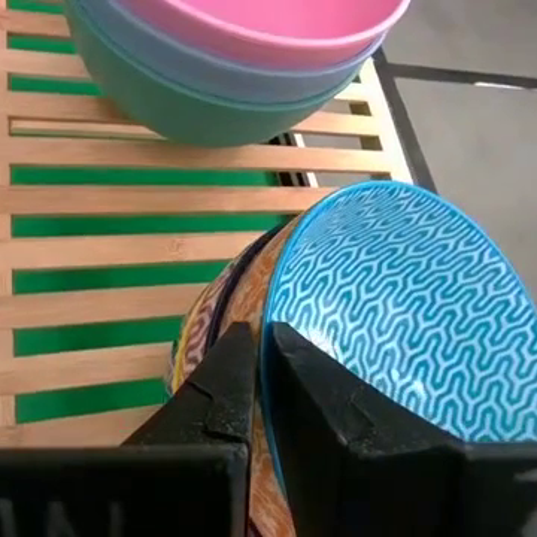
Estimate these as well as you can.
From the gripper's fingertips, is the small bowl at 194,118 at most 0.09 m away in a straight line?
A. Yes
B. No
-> B.
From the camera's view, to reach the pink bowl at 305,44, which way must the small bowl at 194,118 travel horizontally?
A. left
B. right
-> B.
